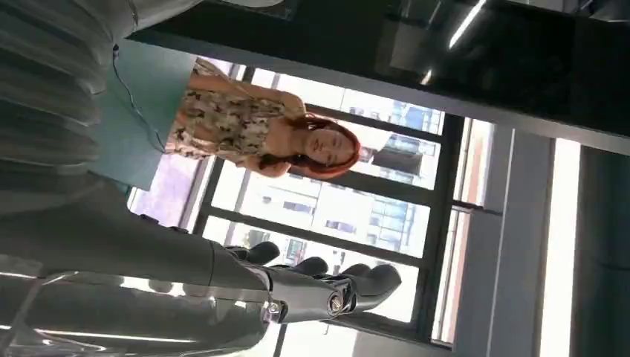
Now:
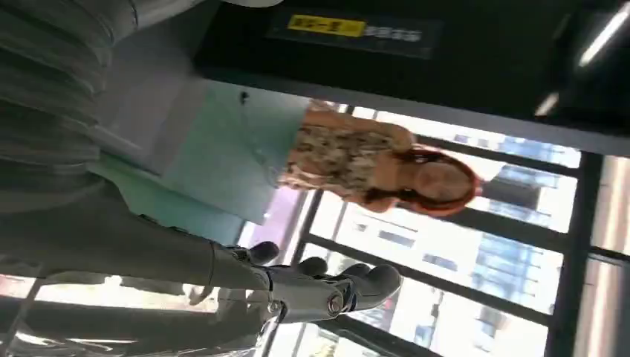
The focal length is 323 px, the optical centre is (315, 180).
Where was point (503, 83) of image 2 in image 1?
[348, 45]
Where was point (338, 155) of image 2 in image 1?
[231, 122]
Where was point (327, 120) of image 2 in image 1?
[217, 85]
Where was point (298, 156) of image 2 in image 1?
[188, 122]
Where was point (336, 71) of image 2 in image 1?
[205, 24]
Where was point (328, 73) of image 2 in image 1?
[197, 26]
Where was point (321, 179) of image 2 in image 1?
[214, 146]
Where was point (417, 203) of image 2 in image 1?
[307, 167]
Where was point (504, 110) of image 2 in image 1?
[349, 67]
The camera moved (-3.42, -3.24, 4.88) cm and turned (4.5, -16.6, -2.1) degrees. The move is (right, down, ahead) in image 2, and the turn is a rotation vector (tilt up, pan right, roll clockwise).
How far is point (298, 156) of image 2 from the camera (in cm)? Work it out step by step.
Same point in image 1: (188, 122)
Lens distortion: small
Without the rotation = (188, 122) rotated by (-4.5, 16.6, 2.1) degrees = (290, 148)
Shift in x = 290 - 298 = -8 px, too small to triangulate
Depth by eye ≈ 127.1 cm
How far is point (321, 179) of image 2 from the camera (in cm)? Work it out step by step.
Same point in image 1: (214, 146)
Lens distortion: small
Without the rotation = (214, 146) rotated by (-4.5, 16.6, 2.1) degrees = (312, 171)
Shift in x = 312 - 321 = -9 px, too small to triangulate
Depth by eye ≈ 126.1 cm
